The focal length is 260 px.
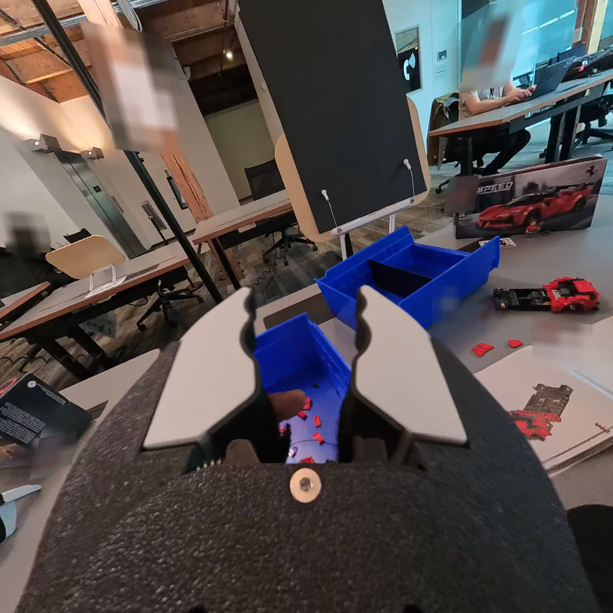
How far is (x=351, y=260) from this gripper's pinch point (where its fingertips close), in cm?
45.4

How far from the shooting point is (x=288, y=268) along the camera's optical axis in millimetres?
2791

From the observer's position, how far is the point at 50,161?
3.877 meters

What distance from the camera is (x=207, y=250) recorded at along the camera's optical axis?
452.1cm

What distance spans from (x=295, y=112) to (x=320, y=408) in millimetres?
570

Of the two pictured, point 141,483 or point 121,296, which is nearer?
point 141,483

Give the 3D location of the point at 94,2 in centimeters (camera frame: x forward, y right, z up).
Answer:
(175.8, -145.1, 207.7)

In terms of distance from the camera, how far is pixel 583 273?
1.547 ft

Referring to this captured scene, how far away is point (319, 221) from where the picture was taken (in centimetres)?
58.1

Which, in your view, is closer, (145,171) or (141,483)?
(141,483)

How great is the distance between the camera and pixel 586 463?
0.257 meters

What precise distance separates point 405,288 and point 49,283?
275.2cm

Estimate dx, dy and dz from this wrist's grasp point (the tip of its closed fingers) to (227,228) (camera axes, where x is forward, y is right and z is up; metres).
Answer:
(1.467, -0.497, 0.482)

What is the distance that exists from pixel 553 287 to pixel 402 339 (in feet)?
1.728

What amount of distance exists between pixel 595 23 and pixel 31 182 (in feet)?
23.286

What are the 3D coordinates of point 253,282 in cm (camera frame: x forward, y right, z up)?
(274.8, -56.1, 26.1)

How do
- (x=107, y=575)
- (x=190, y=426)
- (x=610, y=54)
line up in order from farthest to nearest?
(x=610, y=54) → (x=190, y=426) → (x=107, y=575)

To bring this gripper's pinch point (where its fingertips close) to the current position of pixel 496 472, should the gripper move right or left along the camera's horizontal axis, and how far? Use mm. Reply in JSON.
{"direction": "right", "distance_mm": 41}

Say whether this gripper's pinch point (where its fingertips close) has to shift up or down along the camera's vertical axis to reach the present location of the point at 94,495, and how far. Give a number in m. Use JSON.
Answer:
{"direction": "down", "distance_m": 0.047}

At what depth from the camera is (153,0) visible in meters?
2.933

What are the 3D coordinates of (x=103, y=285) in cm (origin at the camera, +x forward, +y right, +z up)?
(163.2, -128.9, 13.1)

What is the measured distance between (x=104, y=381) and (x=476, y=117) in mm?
3218

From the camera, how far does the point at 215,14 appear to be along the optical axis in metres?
4.463

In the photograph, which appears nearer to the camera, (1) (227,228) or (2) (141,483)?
(2) (141,483)

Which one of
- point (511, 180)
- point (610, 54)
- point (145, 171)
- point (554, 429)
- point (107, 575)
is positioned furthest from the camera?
point (610, 54)

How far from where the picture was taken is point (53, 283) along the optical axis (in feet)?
7.104

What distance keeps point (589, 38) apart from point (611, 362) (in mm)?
4965
